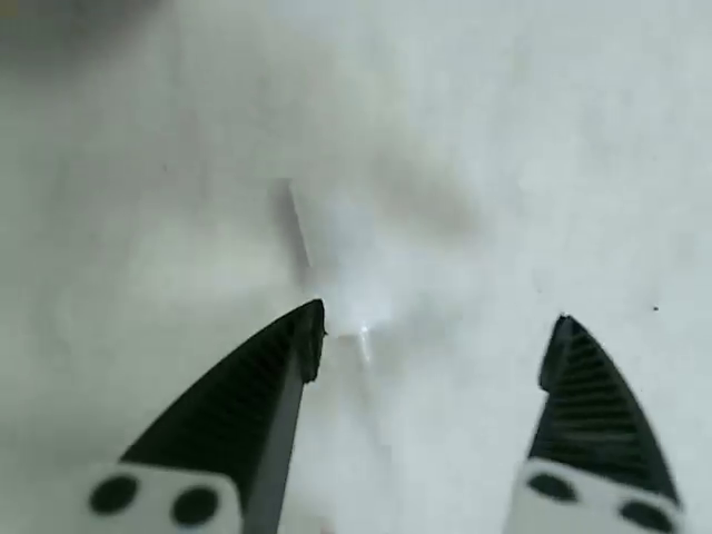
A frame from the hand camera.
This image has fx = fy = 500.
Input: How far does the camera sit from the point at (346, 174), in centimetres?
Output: The camera is 14.0 centimetres from the point at (346, 174).
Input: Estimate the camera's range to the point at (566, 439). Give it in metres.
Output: Roughly 0.086 metres.
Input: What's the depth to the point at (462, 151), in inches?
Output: The point at (462, 151) sits about 5.4 inches away.
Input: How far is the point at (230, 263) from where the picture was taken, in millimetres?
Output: About 152 millimetres.
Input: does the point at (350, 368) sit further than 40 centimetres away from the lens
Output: No
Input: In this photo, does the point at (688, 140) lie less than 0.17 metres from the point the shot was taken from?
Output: Yes
